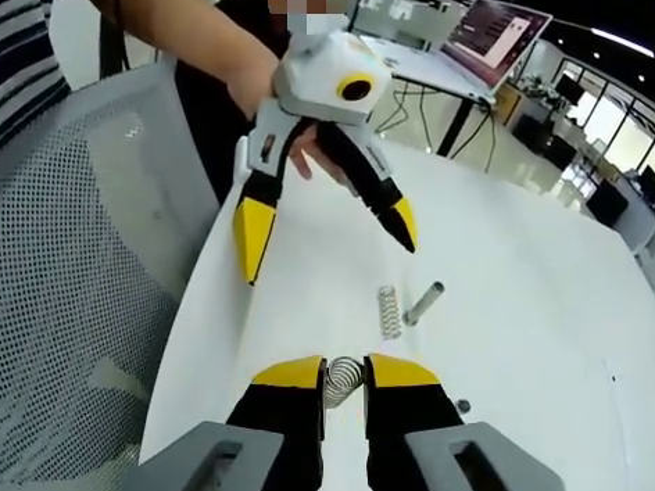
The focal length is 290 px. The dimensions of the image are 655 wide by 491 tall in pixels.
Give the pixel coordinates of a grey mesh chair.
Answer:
(31, 290)

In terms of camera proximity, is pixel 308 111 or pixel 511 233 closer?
pixel 308 111

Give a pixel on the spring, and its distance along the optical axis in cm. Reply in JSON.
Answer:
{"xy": [344, 377], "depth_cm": 12.2}

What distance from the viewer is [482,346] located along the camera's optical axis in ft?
0.89

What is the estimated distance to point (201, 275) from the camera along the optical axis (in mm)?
253

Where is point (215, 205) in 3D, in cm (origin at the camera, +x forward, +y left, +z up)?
(31.6, 12.7, 4.4)

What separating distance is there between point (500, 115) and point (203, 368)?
5.06 metres

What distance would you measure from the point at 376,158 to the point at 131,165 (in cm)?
21.0

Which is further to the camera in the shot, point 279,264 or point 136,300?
point 279,264

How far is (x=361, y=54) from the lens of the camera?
0.555 ft

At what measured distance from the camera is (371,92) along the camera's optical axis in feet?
0.63

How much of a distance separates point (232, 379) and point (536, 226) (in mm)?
589

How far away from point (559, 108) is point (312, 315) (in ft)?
17.64

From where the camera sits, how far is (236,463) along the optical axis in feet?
0.15

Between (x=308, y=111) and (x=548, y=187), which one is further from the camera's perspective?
(x=548, y=187)

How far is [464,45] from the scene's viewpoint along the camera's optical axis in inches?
22.47

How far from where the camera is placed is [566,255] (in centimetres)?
45.0

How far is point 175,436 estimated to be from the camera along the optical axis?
0.507ft

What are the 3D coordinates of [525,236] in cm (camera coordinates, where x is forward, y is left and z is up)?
(44.7, -35.8, 1.2)
